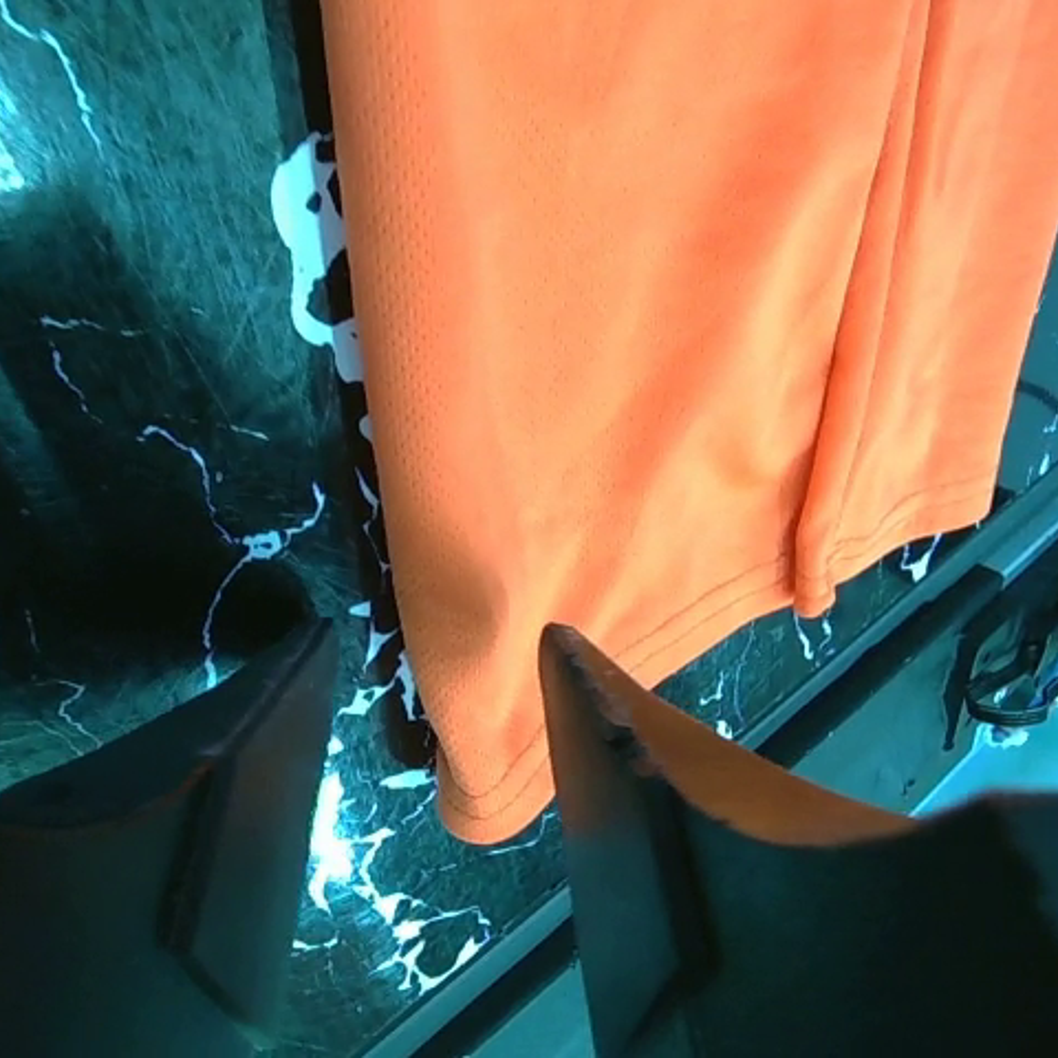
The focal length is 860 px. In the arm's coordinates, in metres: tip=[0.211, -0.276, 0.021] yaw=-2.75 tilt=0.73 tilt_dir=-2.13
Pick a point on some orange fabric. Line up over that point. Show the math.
Orange fabric: at (699, 258)
Going straight down, the gripper lands at: (413, 634)
Gap right in the picture ≈ 0.069 m
Gap up in the picture ≈ 0.058 m
Picture right, in the arm's axes = (cos(yaw), sin(yaw)) = (cos(-2.75), sin(-2.75)) = (-0.924, -0.382)
Picture up, in the arm's axes = (-sin(yaw), cos(yaw)) = (0.382, -0.924)
Move = gap right × picture right + gap up × picture up = 0.069 × (-0.924, -0.382) + 0.058 × (0.382, -0.924) = (-0.042, -0.080) m
Goal = tip + move = (0.211, -0.276) + (-0.042, -0.080) = (0.169, -0.356) m
Distance to move = √((-0.042)² + (-0.080)²) = 0.090 m
Lined up already (within 0.02 m)? 0.090 ≥ 0.02, so no
